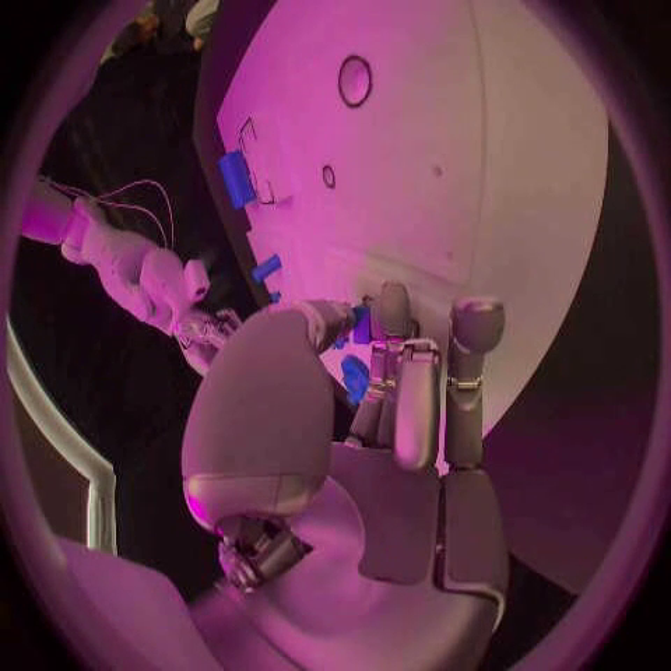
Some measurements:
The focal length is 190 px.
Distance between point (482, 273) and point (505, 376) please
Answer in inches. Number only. 2.1
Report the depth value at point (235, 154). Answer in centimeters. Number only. 17.1
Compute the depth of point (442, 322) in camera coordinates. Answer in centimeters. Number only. 10.1
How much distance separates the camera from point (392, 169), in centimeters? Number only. 7.5
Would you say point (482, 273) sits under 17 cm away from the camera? Yes
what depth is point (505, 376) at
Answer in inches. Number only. 3.3
